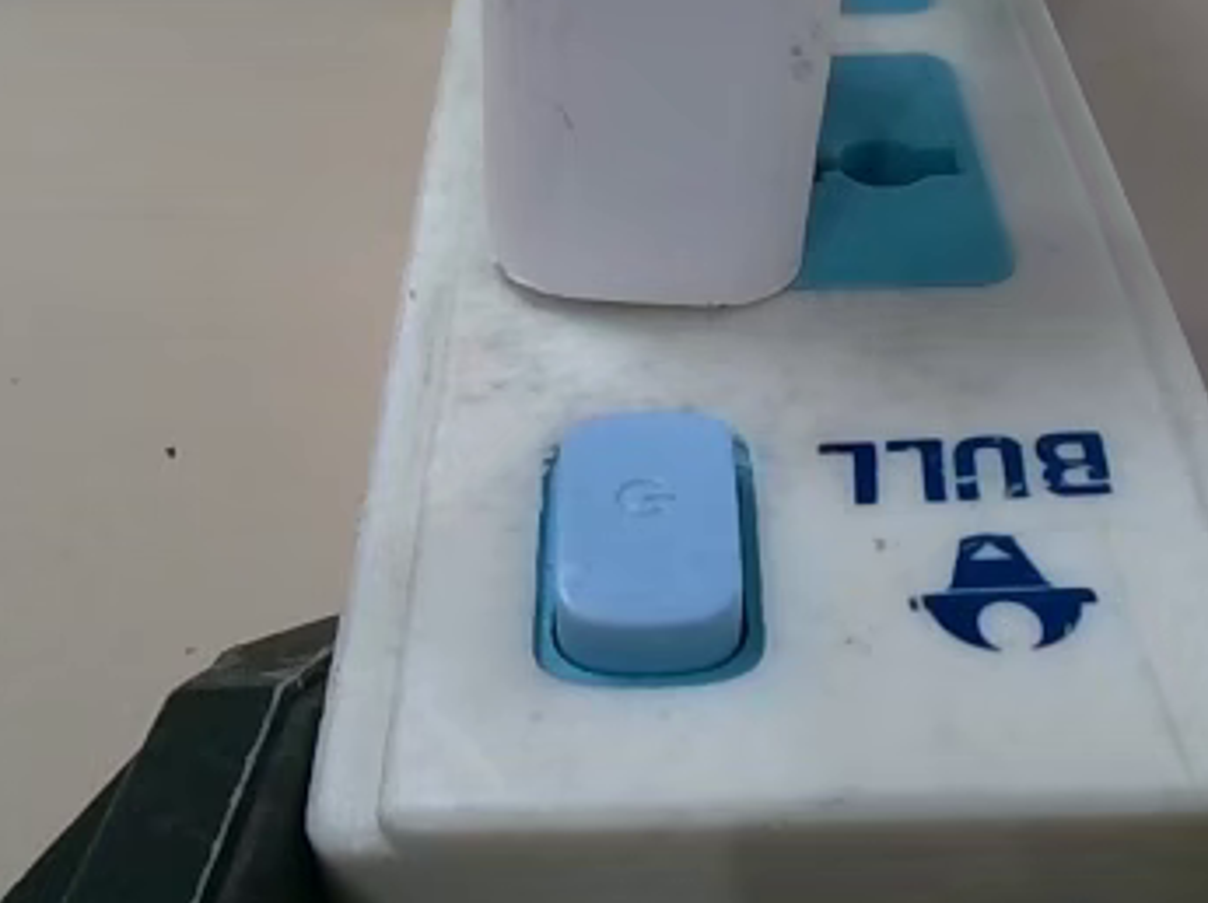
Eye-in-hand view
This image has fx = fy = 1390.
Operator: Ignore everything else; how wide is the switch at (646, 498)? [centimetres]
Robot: 1.1 cm.
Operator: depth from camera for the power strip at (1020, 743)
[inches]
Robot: 2.8 in.
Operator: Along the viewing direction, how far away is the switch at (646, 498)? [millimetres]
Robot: 79 mm.
